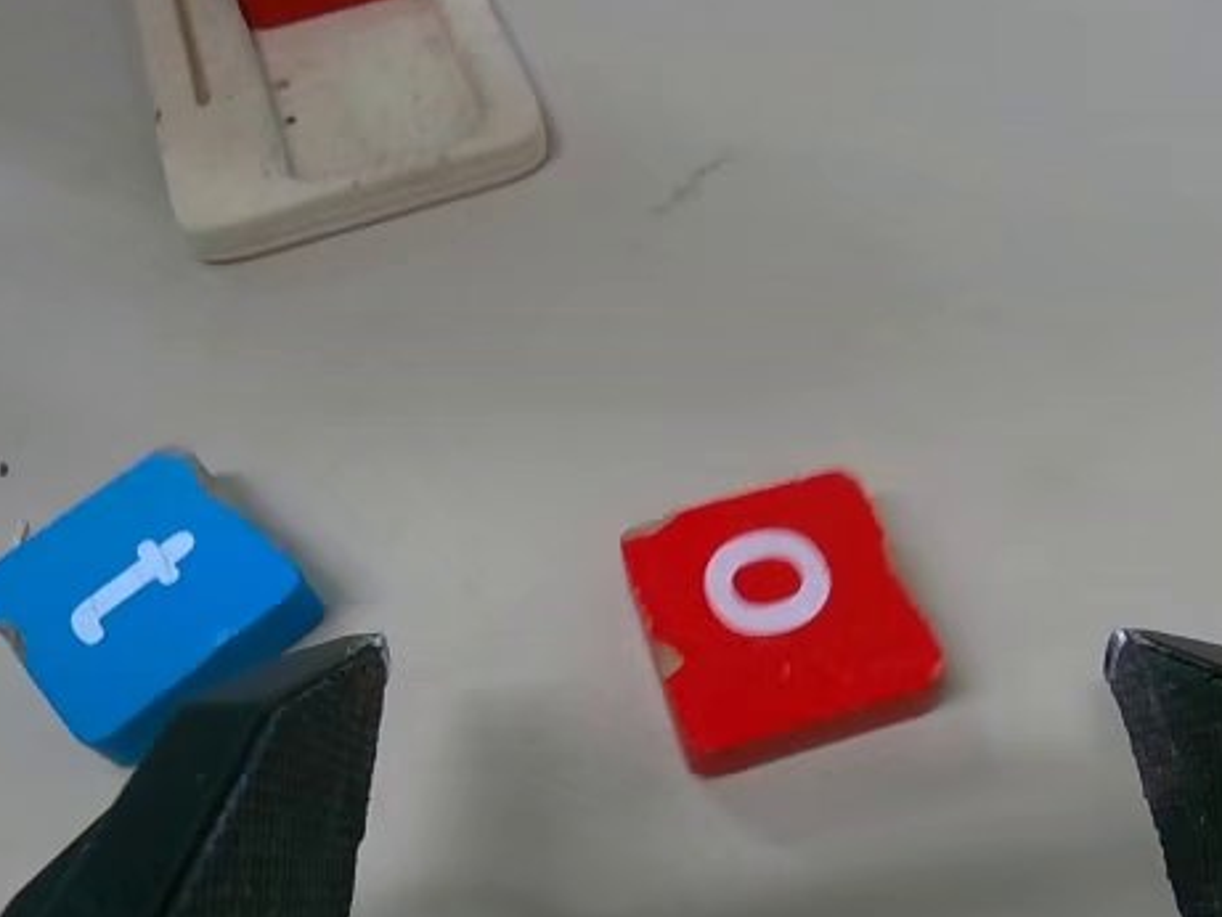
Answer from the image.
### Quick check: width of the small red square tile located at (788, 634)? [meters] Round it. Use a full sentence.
The breadth of the small red square tile located at (788, 634) is about 0.03 m.

